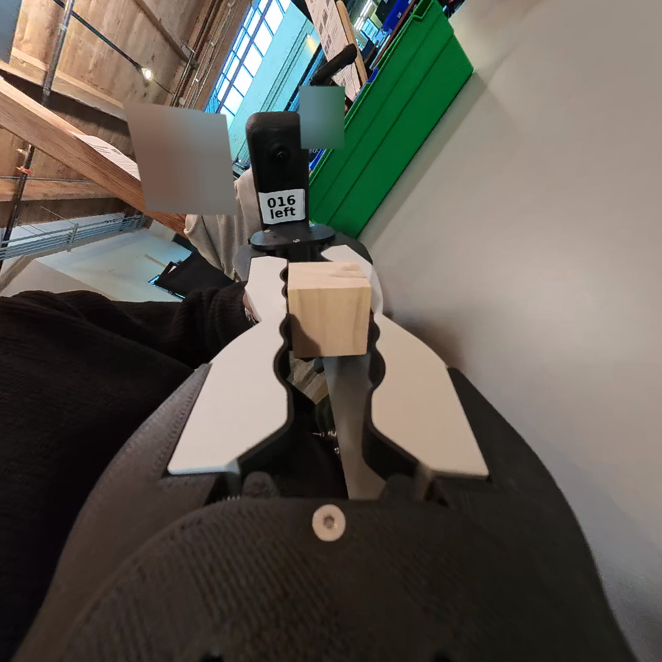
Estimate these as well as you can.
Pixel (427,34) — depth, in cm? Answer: 33.7 centimeters or so.
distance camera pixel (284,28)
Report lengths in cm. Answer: The depth is 491.2 centimeters.
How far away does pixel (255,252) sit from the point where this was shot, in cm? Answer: The camera is 21.6 centimeters from pixel (255,252).
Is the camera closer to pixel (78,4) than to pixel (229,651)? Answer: No
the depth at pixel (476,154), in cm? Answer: Roughly 25.5 centimeters.
